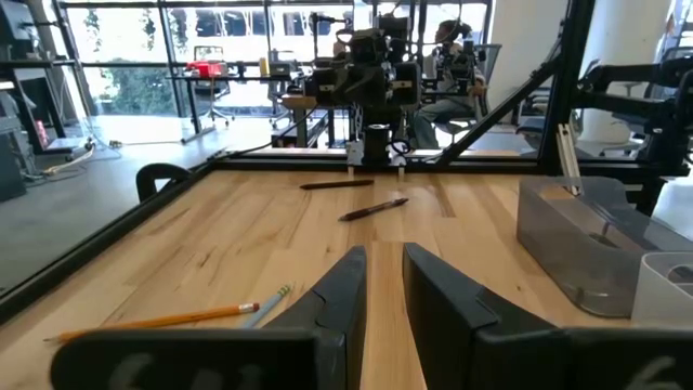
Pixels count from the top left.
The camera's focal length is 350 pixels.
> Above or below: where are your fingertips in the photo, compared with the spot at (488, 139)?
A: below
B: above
A
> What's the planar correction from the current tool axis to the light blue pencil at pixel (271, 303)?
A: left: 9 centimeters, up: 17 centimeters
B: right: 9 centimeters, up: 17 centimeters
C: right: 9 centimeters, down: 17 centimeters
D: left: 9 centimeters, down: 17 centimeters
D
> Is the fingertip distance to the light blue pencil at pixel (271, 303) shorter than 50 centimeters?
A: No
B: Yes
B
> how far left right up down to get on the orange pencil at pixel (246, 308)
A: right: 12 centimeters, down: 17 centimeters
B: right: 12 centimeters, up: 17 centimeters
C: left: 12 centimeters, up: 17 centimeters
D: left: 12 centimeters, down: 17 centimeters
D
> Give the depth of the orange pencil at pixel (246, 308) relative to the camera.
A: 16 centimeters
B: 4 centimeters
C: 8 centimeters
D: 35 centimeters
D
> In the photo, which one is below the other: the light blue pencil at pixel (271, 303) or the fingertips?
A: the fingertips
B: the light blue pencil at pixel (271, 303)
B
